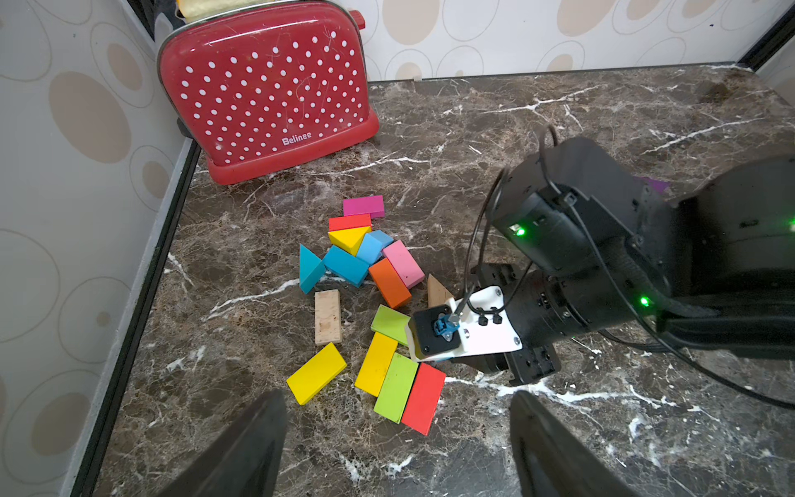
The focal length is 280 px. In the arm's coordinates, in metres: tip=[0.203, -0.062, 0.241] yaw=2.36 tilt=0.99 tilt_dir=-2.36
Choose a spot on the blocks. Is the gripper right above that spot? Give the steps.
Blocks: pixel (346, 264)
Spot straight below the gripper: (392, 412)
Offset right in the image ≈ -0.061 m
Offset up in the image ≈ 0.159 m
Image right, in the arm's axes = (cos(yaw), sin(yaw)) = (cos(2.36), sin(2.36)) = (-0.710, 0.704)
Image up, in the arm's axes = (-sin(yaw), cos(yaw)) = (-0.704, -0.710)
Move = offset right × image right + offset up × image up = -0.061 × (-0.710, 0.704) + 0.159 × (-0.704, -0.710) = (-0.069, -0.156) m
Goal = tip + move = (0.203, -0.062) + (-0.069, -0.156) = (0.134, -0.218) m
Distance to move = √((-0.069)² + (-0.156)²) = 0.171 m
Lined up (within 0.02 m)? 0.171 ≥ 0.02, so no
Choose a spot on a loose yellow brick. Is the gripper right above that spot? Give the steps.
Loose yellow brick: pixel (315, 378)
Spot straight below the gripper: (392, 412)
Offset right in the image ≈ -0.085 m
Offset up in the image ≈ 0.031 m
Image right, in the arm's axes = (cos(yaw), sin(yaw)) = (cos(2.36), sin(2.36)) = (-0.710, 0.704)
Image up, in the arm's axes = (-sin(yaw), cos(yaw)) = (-0.704, -0.710)
Move = offset right × image right + offset up × image up = -0.085 × (-0.710, 0.704) + 0.031 × (-0.704, -0.710) = (0.039, -0.082) m
Goal = tip + move = (0.203, -0.062) + (0.039, -0.082) = (0.242, -0.144) m
Distance to move = √(0.039² + (-0.082)²) = 0.091 m
Lined up (within 0.02 m)? 0.091 ≥ 0.02, so no
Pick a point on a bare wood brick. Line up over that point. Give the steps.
Bare wood brick: pixel (328, 315)
Spot straight below the gripper: (392, 412)
Offset right in the image ≈ -0.079 m
Offset up in the image ≈ 0.096 m
Image right, in the arm's axes = (cos(yaw), sin(yaw)) = (cos(2.36), sin(2.36)) = (-0.710, 0.704)
Image up, in the arm's axes = (-sin(yaw), cos(yaw)) = (-0.704, -0.710)
Move = offset right × image right + offset up × image up = -0.079 × (-0.710, 0.704) + 0.096 × (-0.704, -0.710) = (-0.011, -0.124) m
Goal = tip + move = (0.203, -0.062) + (-0.011, -0.124) = (0.192, -0.186) m
Distance to move = √((-0.011)² + (-0.124)²) = 0.124 m
Already lined up (within 0.02 m)? 0.124 ≥ 0.02, so no
